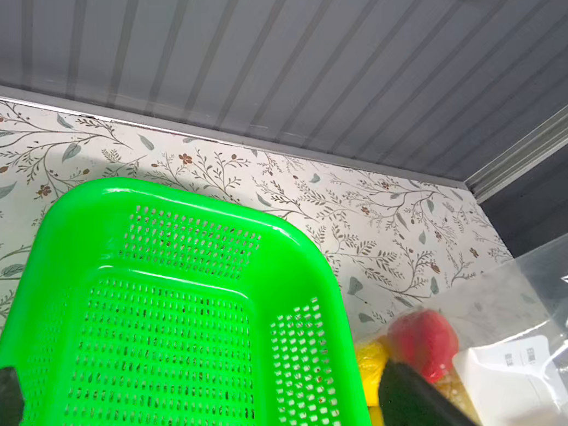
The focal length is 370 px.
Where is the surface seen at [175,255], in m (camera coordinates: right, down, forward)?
(-0.112, 0.040, 0.368)

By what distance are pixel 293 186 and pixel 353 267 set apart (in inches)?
5.21

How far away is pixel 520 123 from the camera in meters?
0.76

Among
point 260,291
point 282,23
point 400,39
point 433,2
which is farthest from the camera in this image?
point 400,39

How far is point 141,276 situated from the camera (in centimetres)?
36.5

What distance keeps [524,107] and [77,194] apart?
0.74m

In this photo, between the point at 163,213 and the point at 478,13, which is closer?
the point at 163,213

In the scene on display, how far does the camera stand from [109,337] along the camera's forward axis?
0.32 metres

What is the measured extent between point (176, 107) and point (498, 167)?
26.08 inches

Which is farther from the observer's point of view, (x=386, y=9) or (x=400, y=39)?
(x=400, y=39)

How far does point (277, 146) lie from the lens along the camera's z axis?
0.60m

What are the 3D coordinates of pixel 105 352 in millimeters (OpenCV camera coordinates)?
(-159, 116, 311)

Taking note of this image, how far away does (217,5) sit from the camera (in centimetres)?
41.7

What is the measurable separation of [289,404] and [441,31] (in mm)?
482

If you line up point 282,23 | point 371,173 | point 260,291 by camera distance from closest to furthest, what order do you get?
point 260,291 < point 282,23 < point 371,173

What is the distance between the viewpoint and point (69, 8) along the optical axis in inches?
14.31

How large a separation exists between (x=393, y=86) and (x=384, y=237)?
21.8cm

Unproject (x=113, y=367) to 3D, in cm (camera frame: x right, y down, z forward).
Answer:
(-14.9, 12.7, 30.9)

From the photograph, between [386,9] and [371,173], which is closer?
[386,9]

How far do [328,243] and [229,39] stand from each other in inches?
11.46

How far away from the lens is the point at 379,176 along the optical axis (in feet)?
2.30

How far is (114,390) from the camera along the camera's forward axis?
0.988 ft

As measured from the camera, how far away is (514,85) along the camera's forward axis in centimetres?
67.6
